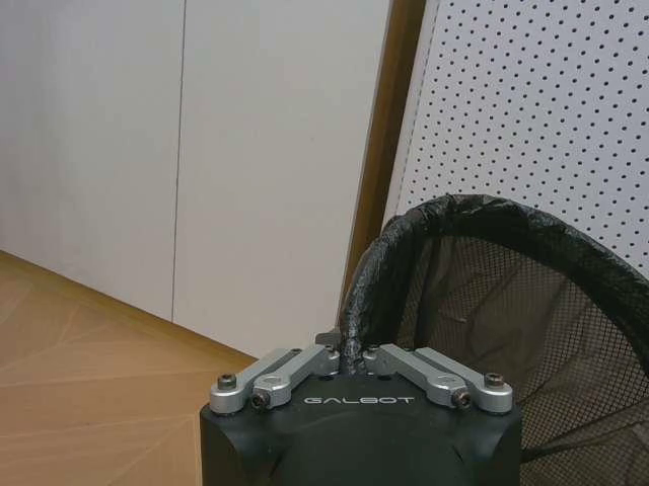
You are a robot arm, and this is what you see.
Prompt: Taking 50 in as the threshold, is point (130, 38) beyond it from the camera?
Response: nope

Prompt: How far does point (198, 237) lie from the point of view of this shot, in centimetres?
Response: roughly 81.1 cm

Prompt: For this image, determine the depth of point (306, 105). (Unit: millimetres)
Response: roughly 653 mm

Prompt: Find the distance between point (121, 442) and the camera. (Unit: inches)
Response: roughly 26.4 in

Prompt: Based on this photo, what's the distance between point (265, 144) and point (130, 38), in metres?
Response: roughly 0.361 m

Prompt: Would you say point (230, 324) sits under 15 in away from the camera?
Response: nope

